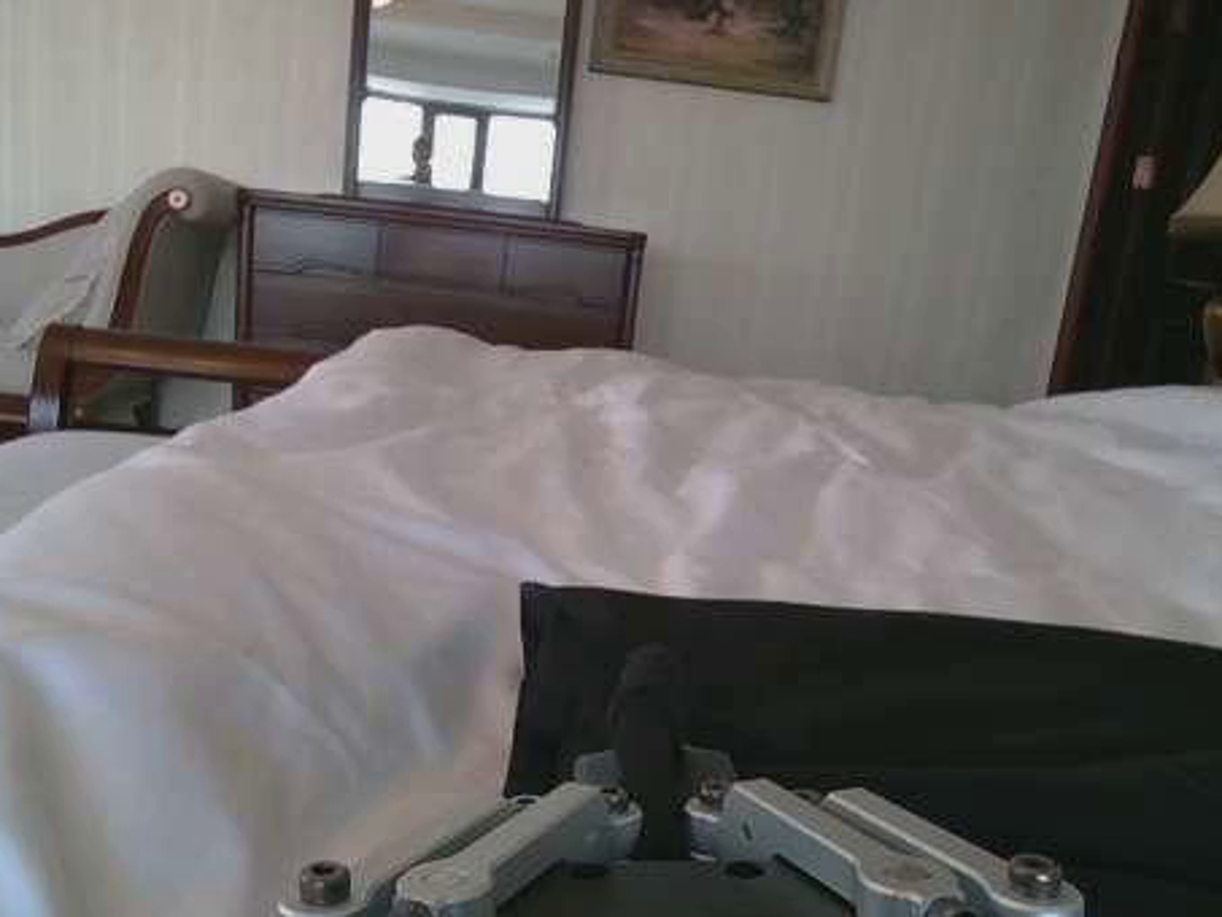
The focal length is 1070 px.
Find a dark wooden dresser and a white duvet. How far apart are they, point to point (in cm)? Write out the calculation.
Dark wooden dresser: pixel (333, 268), depth ≈ 304.0 cm
White duvet: pixel (17, 829), depth ≈ 19.6 cm
Gap in the image plane ≈ 101.0 cm
Depth gap = 304.0 - 19.6 = 284.4 cm
Straight-line distance = √(gap in the image plane² + depth gap²) = √(101.0² + 284.4²) = 301.8 cm
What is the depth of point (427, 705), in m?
0.330
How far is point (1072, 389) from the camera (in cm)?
367.6
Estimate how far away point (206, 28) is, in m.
3.303
